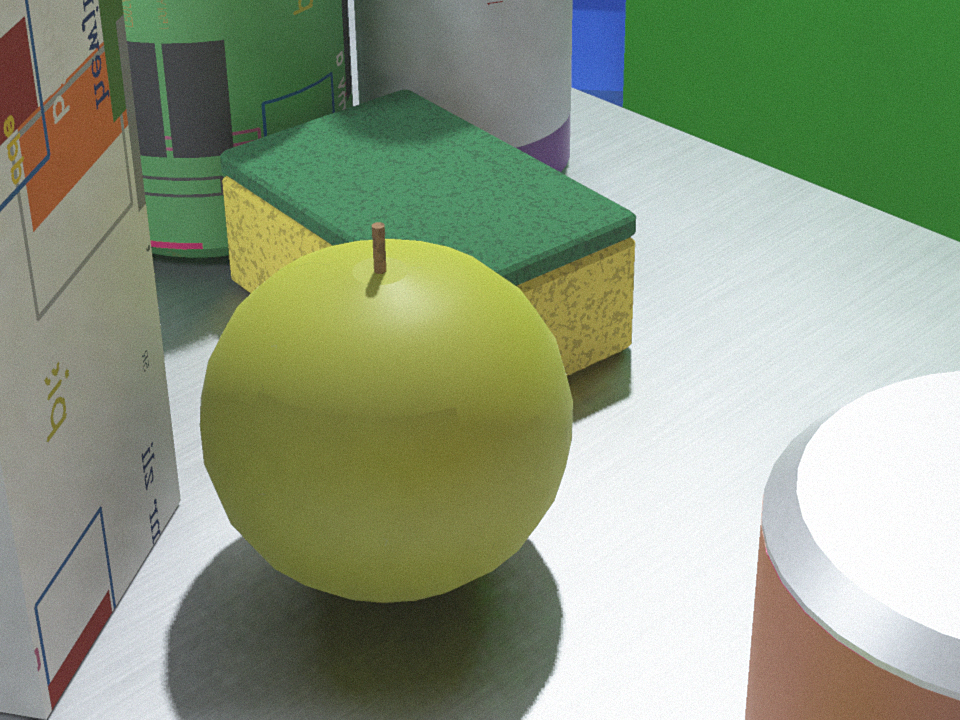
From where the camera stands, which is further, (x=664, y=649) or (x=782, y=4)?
(x=782, y=4)

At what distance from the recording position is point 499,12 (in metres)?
0.53

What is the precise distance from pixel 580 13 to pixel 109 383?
51.63 inches

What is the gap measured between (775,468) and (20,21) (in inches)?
6.35

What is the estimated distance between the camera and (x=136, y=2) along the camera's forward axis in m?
0.49

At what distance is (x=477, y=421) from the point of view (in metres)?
0.38

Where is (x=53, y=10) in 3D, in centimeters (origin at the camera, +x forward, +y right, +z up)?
(34.9, -7.5, 6.2)

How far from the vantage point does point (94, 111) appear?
0.37 metres

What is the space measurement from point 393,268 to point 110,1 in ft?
0.24

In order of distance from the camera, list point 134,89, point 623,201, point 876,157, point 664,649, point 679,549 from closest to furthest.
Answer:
point 664,649 < point 679,549 < point 134,89 < point 623,201 < point 876,157

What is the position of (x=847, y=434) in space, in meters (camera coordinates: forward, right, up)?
(0.251, 0.047, -0.009)

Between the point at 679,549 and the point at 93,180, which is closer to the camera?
the point at 93,180

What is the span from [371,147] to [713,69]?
0.57 meters

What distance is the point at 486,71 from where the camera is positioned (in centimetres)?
53.9

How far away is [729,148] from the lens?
106.2cm

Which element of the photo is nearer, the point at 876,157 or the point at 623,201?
the point at 623,201

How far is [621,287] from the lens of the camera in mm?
480

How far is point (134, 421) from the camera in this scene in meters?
0.41

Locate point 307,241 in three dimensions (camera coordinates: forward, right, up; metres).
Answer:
(0.481, -0.042, 0.029)

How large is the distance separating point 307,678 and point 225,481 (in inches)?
1.68

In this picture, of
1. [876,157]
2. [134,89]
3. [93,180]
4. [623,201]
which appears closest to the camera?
[93,180]

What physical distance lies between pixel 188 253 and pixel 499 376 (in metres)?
0.18

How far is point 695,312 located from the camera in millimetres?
509
